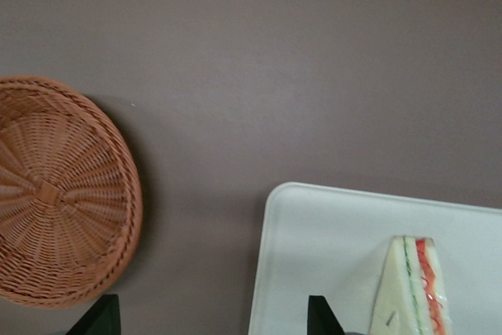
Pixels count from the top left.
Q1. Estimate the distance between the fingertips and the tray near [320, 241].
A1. It's 27.8 cm.

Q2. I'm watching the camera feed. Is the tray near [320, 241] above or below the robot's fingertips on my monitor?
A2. In the photo, the tray near [320, 241] is above the robot's fingertips.

